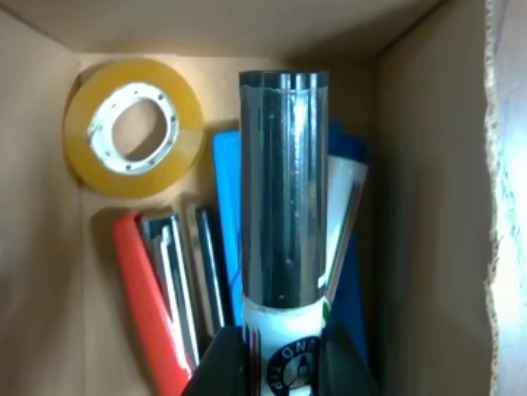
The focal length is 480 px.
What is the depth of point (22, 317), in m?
0.158
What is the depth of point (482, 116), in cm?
11.5
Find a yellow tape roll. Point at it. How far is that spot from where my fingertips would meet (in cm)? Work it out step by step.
Where the fingertips would meet: at (268, 353), depth ≈ 9.5 cm
Yellow tape roll: at (135, 81), depth ≈ 18.7 cm
Ahead = object depth - fingertip depth = 18.7 - 9.5 = 9.2 cm
Right of the fingertips ≈ -5.4 cm
Down from the fingertips ≈ -7.5 cm
Distance = sqrt(ahead^2 + right^2 + down^2) = sqrt(9.2^2 + (-5.4)^2 + (-7.5)^2) = 13.0 cm
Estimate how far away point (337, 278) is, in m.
0.173
